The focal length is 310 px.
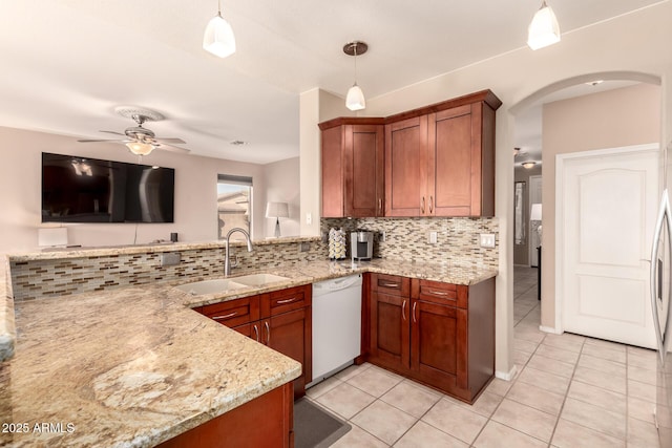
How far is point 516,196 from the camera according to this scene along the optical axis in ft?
25.8

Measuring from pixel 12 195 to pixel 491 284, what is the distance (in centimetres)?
586

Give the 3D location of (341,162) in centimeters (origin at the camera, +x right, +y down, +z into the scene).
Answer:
(5, -59, 297)

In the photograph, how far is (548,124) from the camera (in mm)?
3541

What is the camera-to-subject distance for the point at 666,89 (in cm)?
185

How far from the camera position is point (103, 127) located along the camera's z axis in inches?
171

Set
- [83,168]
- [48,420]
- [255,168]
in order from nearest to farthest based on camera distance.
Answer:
[48,420] → [83,168] → [255,168]

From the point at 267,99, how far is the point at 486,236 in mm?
2623

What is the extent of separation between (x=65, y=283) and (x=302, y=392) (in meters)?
1.64

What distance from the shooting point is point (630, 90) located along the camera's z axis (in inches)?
121

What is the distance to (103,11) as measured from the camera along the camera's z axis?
6.48 feet

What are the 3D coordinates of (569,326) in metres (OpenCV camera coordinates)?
(2.61, 1.15, 3.49)

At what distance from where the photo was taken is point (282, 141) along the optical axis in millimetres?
5242

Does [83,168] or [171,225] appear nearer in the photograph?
[83,168]

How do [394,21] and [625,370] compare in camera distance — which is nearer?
[394,21]

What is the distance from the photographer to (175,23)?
2.11m

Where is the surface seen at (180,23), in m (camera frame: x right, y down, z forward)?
(-1.05, -1.35, 2.11)

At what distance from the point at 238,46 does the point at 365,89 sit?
1336 millimetres

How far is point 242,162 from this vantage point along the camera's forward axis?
268 inches

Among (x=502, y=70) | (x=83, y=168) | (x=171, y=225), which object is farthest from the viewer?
(x=171, y=225)

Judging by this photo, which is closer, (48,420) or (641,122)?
(48,420)

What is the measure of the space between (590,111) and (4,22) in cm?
503

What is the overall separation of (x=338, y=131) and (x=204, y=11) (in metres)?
1.42
